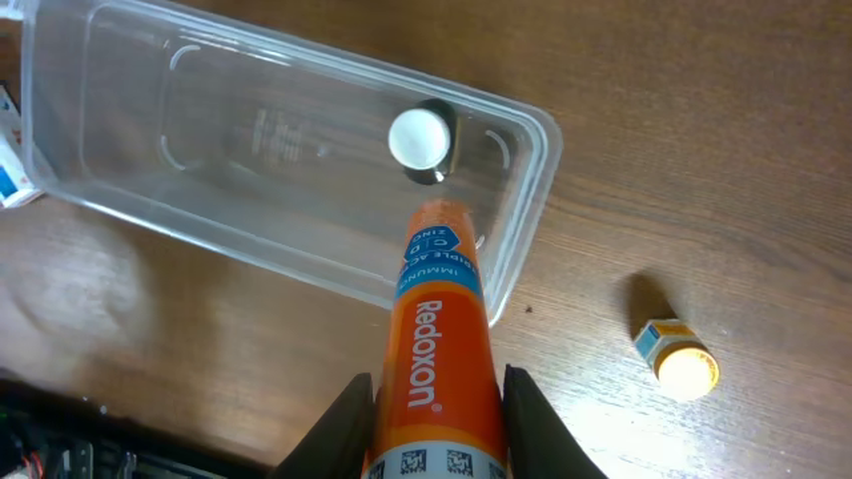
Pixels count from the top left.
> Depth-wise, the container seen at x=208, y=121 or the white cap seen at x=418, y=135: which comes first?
white cap
